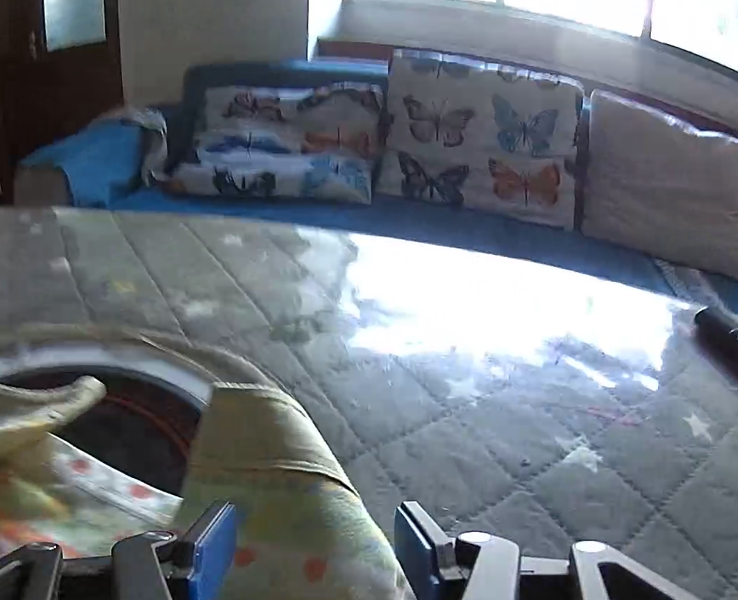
How far back from the lens is the spot at pixel (625,369) (metres)? Answer: Approx. 0.312 metres
I'm checking: the spot at pixel (449,424) further than 0.2 metres from the camera? Return a boolean. Answer: True
Estimate the camera's range to the spot at pixel (8,464). I need it in metres. Answer: Approx. 0.196 metres
From where this photo was taken, how far away is the spot at pixel (263,45) (metres)? Answer: Approx. 1.730 metres
Distance, the spot at pixel (196,38) to the spot at pixel (625,369) (metres)? Answer: Approx. 1.931 metres
Camera distance of the spot at pixel (196,38) (metres)? Answer: Approx. 1.738 metres
